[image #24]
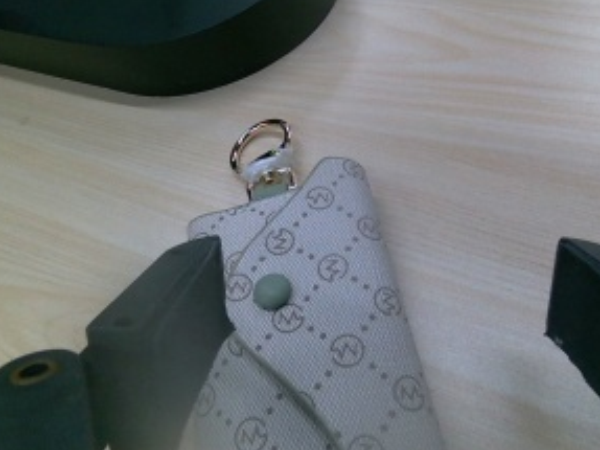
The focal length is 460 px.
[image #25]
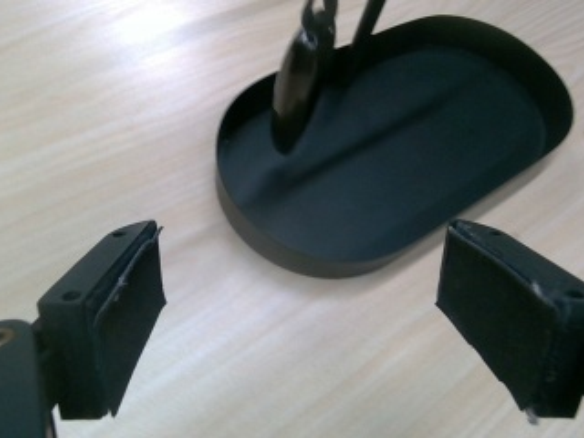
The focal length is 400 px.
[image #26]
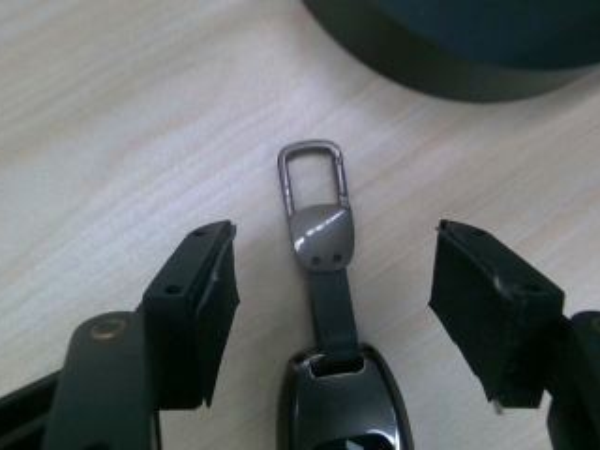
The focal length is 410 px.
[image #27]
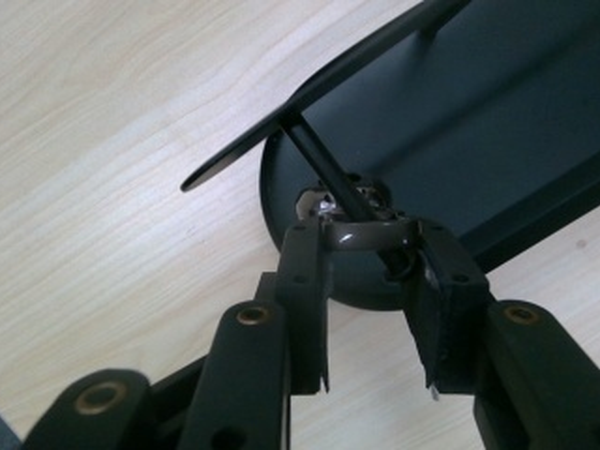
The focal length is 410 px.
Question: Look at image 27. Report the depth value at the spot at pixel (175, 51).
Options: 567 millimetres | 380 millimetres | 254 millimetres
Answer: 254 millimetres

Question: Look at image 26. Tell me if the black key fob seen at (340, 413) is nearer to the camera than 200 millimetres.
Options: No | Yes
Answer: Yes

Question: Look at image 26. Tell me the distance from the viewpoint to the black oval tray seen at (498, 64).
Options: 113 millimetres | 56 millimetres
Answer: 113 millimetres

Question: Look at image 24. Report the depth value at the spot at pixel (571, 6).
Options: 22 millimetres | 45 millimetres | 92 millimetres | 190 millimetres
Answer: 190 millimetres

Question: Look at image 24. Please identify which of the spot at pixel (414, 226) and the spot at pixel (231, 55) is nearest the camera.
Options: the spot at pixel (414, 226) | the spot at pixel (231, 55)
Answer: the spot at pixel (414, 226)

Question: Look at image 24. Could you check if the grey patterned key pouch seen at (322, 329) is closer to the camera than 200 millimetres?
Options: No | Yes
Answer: Yes

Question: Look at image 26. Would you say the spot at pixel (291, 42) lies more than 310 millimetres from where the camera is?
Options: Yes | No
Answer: No

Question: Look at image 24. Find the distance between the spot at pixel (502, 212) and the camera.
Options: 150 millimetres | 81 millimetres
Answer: 150 millimetres

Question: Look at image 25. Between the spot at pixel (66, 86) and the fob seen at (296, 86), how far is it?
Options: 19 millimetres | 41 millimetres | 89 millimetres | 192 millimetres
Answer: 192 millimetres

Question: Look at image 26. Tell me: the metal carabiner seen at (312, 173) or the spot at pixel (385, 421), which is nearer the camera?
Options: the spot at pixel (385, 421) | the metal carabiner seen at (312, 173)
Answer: the spot at pixel (385, 421)

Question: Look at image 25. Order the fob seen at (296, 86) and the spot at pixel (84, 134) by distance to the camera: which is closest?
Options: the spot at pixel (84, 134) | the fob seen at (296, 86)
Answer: the fob seen at (296, 86)

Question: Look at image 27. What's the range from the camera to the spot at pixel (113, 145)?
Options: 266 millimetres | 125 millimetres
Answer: 266 millimetres

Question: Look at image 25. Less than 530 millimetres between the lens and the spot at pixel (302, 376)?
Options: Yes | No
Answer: Yes

